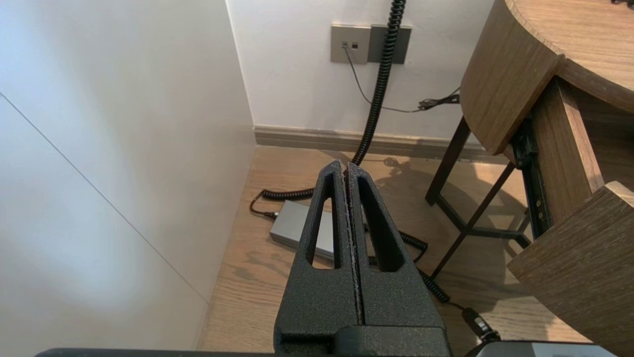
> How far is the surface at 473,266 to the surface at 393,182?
293 millimeters.
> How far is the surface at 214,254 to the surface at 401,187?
518 millimeters.
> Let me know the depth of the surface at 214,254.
732 millimeters.
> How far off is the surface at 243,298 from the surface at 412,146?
608 millimeters.
